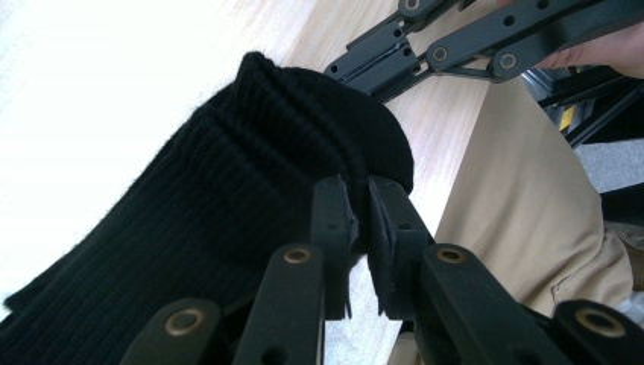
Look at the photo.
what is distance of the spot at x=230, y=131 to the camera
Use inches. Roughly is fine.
I'd say 4 inches.
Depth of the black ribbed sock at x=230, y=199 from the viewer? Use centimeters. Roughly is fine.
I'd say 10 centimeters.
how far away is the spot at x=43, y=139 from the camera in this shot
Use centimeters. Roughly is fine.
It's roughly 11 centimeters from the lens.
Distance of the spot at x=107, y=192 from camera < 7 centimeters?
No.
